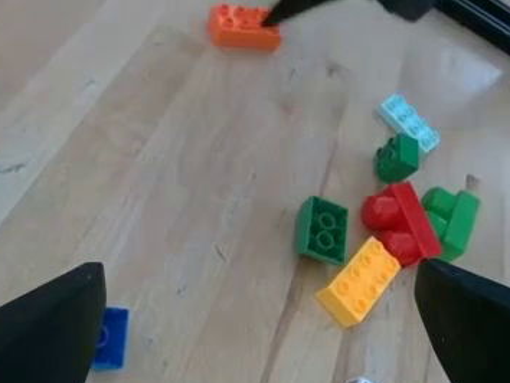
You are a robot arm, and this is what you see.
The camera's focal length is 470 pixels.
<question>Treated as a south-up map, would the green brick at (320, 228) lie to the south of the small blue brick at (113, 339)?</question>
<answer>Yes.</answer>
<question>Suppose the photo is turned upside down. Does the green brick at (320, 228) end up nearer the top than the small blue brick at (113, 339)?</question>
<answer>No.</answer>
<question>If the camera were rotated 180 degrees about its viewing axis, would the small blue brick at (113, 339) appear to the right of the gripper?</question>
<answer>Yes.</answer>
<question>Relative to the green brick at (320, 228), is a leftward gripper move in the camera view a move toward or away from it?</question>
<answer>Away from.</answer>
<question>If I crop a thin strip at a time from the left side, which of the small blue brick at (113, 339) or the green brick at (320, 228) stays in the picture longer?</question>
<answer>The green brick.</answer>
